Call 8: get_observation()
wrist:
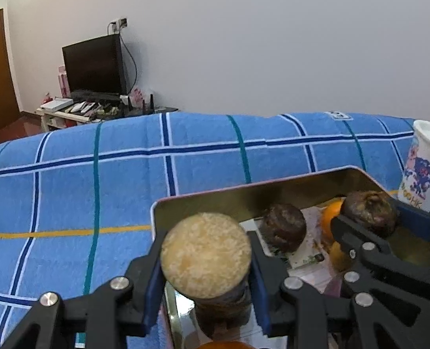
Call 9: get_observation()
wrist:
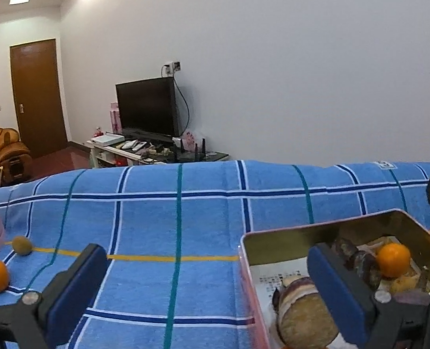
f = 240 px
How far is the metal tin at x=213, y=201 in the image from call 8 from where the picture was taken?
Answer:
0.189 meters
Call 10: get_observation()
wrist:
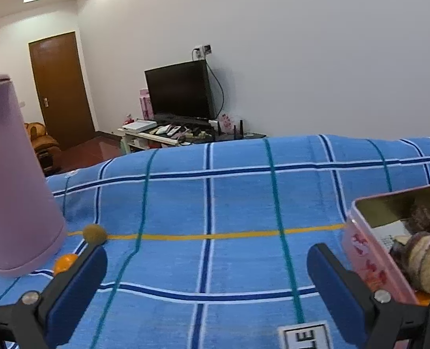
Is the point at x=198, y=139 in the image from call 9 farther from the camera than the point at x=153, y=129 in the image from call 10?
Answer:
nope
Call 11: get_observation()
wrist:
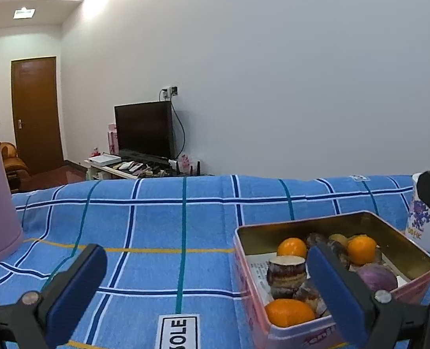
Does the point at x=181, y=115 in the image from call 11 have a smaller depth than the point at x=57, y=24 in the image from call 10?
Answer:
yep
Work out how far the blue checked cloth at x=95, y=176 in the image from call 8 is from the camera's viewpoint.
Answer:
0.228 meters
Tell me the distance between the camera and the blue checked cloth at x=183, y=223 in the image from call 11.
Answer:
0.332 meters
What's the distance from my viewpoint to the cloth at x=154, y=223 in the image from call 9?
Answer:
0.271 meters
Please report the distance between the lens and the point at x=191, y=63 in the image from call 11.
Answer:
1.642 meters
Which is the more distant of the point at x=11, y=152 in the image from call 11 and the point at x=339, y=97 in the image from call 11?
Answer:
the point at x=11, y=152 in the image from call 11
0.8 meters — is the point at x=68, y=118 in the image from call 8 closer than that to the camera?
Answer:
nope
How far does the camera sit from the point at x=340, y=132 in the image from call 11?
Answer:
1.135 meters
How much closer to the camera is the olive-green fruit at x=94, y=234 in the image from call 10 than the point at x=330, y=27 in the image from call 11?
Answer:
0.750 meters
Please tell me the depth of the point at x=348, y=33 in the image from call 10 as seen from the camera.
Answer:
0.934 meters
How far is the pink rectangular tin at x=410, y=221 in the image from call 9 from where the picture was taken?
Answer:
0.199 meters
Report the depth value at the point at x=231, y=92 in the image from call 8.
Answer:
1.285 meters
